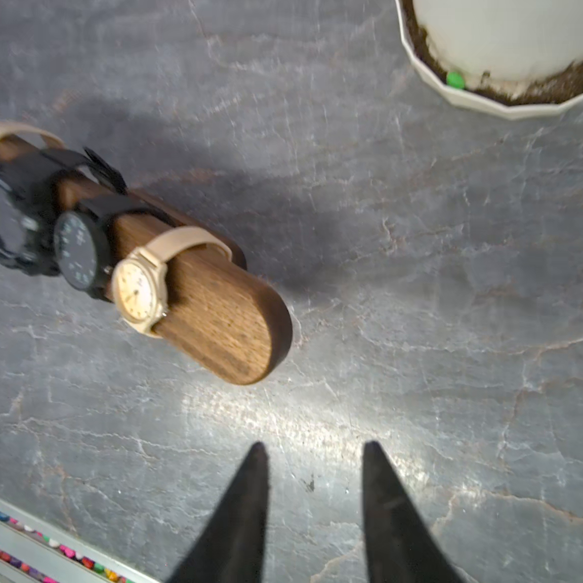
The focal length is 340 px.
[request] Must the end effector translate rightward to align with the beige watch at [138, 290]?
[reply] no
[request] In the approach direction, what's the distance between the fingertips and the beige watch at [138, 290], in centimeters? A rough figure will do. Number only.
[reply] 8
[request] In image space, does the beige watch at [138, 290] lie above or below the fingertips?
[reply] above
